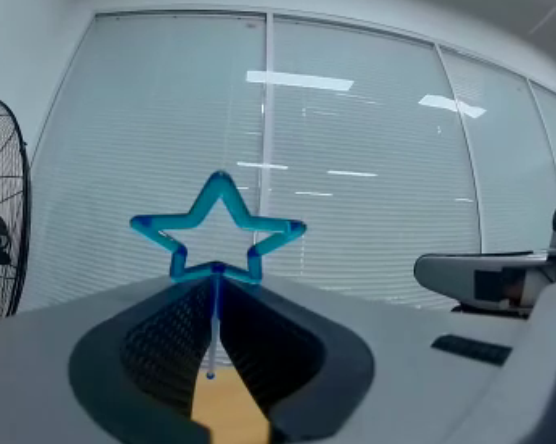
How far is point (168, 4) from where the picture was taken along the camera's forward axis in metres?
0.94

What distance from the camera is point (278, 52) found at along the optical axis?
1.05 metres

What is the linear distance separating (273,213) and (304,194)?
15.1cm

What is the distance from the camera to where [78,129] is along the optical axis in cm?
83.5

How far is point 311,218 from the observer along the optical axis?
3.319ft

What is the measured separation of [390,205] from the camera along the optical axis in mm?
1083

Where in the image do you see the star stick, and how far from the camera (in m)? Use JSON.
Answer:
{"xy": [219, 230], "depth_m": 0.935}

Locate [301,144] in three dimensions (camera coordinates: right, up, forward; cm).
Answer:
(10.9, 32.8, 103.0)

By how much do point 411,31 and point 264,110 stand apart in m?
1.20

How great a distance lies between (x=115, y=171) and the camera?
868 mm

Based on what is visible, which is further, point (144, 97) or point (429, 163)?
point (429, 163)

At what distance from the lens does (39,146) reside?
0.79 metres

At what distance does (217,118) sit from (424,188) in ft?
3.34

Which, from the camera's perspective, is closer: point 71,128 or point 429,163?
point 71,128

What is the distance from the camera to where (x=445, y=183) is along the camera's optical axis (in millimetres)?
1156

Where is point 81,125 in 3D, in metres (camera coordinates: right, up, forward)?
(-0.912, 0.411, 0.839)

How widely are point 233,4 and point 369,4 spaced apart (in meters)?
0.92
